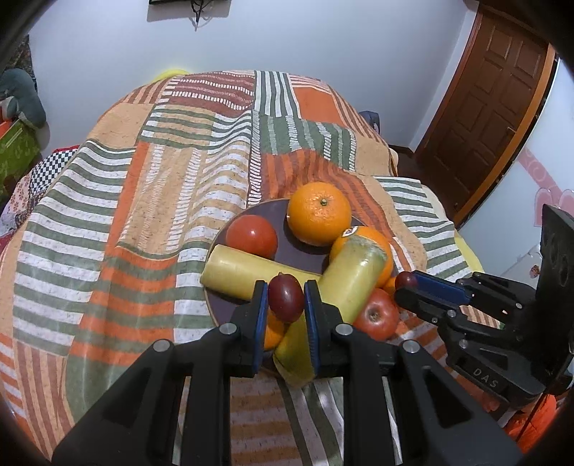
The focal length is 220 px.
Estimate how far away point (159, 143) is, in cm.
27.8
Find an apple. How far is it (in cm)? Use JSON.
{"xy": [376, 317], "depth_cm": 14.8}
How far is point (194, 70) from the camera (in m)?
0.844
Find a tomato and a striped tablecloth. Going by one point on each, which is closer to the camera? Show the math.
Tomato: at (252, 235), depth ~ 18.2 cm
Striped tablecloth: at (143, 215), depth ~ 20.2 cm
Comparison: 18.2 < 20.2
Answer: tomato
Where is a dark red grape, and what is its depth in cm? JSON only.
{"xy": [286, 297], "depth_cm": 11.1}
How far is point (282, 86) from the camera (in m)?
0.476
